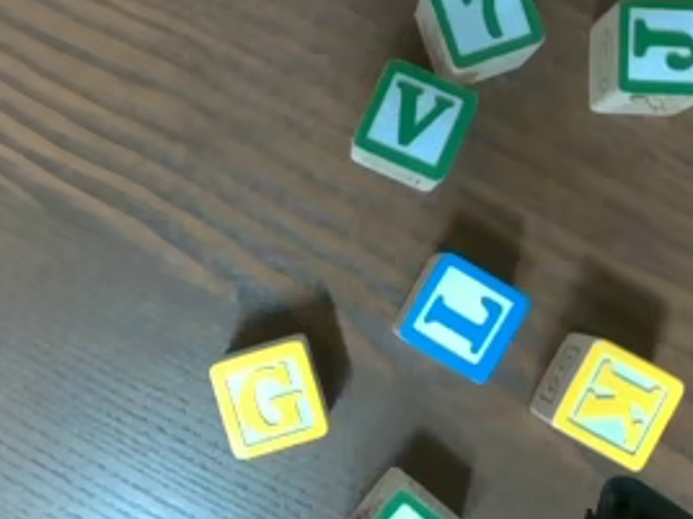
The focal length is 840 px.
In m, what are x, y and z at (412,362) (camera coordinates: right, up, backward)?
(0.021, -0.034, -0.287)

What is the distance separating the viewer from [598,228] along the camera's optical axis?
29.0 centimetres

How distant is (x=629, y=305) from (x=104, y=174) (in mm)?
184

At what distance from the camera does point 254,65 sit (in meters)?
0.289

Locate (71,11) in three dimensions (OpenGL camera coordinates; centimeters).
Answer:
(-9.8, 8.8, -28.8)

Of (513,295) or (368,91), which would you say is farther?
(368,91)

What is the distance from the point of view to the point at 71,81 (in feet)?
0.942

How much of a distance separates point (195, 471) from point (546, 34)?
191 millimetres

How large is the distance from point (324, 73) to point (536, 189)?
8.2cm

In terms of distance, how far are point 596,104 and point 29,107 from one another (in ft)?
0.636

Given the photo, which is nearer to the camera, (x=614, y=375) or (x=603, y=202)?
(x=614, y=375)

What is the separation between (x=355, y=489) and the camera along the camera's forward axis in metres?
0.286

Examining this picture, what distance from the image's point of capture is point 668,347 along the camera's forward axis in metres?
0.289

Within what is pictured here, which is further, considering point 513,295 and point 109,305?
point 109,305

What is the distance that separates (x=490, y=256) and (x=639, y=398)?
65 millimetres

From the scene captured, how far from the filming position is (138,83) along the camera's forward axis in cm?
28.8

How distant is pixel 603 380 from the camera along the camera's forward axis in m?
0.258

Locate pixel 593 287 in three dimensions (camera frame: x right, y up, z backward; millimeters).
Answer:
(82, -9, -289)

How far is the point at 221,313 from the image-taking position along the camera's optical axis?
28.6 centimetres

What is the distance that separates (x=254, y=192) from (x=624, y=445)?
0.141 meters

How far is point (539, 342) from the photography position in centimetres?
28.8
